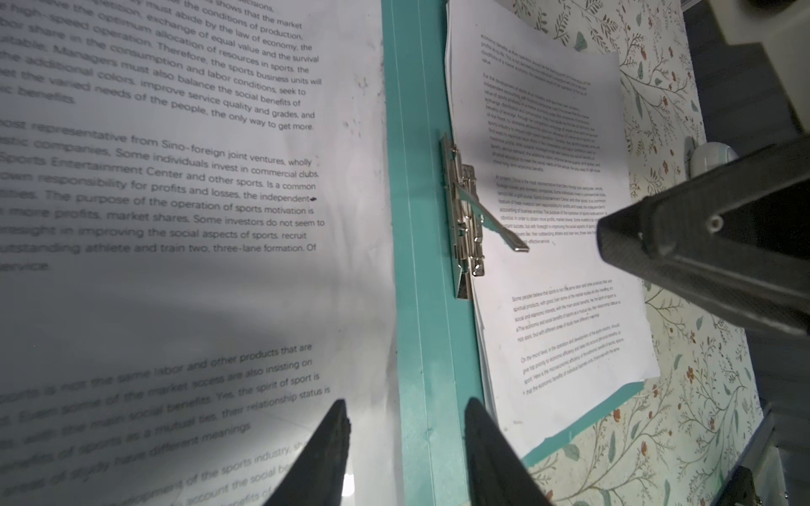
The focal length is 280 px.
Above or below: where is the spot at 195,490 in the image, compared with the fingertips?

Below

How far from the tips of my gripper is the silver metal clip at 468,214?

Approximately 119 millimetres

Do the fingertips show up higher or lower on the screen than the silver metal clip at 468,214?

Lower

